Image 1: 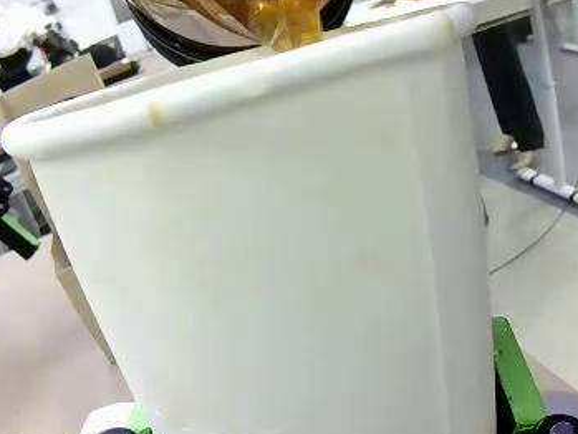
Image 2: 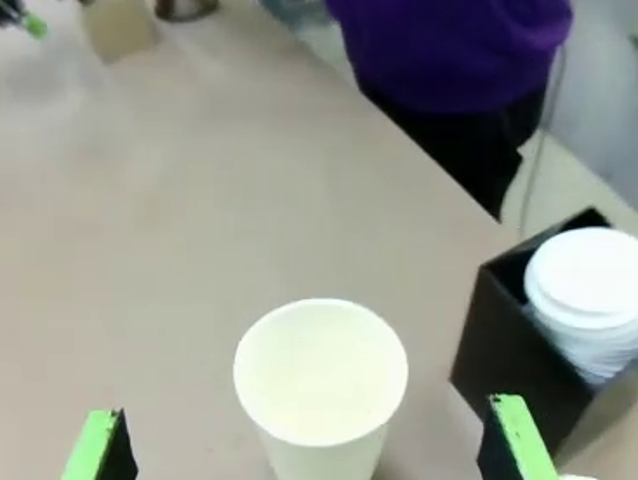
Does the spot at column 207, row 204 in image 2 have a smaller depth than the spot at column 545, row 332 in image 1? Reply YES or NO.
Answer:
YES
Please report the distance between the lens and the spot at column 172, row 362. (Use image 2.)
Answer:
51 centimeters
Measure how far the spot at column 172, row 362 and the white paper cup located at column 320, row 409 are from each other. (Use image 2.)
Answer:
17 centimeters
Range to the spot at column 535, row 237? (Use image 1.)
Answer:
201 centimeters
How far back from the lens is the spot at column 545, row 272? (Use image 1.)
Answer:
181 centimeters
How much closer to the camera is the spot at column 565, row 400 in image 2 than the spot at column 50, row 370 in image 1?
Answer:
13 centimeters
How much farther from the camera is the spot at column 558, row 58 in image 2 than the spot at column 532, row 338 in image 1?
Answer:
85 centimeters
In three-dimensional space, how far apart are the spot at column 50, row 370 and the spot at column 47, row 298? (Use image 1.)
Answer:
15 centimeters
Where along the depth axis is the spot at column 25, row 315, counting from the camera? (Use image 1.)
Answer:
60 centimeters
